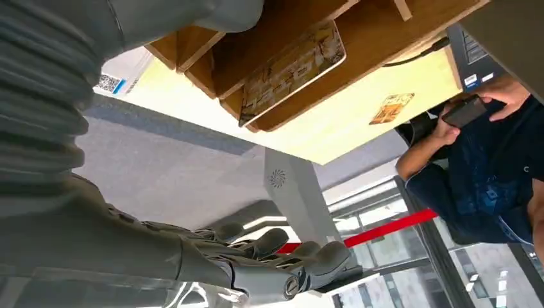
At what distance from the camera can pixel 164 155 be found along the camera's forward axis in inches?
72.99

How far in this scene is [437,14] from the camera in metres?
0.122

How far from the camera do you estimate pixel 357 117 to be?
46.4 cm

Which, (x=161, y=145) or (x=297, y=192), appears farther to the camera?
(x=161, y=145)

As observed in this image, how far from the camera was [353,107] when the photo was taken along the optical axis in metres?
0.431

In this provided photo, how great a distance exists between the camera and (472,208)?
66.1cm

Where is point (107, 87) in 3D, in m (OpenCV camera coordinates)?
(-0.150, -0.062, 0.251)

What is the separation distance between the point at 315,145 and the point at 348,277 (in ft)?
2.405

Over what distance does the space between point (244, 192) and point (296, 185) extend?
1.488m

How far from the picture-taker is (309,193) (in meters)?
1.322

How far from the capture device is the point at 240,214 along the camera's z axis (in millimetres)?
3158

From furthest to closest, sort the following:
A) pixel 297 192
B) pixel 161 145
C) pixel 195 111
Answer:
pixel 161 145 > pixel 297 192 > pixel 195 111

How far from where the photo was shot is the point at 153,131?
161.5 cm

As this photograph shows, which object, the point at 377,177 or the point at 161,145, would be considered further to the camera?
the point at 377,177

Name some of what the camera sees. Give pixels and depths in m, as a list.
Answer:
- box [292,71]: 0.126 m

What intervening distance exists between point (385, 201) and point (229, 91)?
306.9 centimetres

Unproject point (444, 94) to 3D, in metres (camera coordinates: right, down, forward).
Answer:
(0.290, -0.104, 0.463)
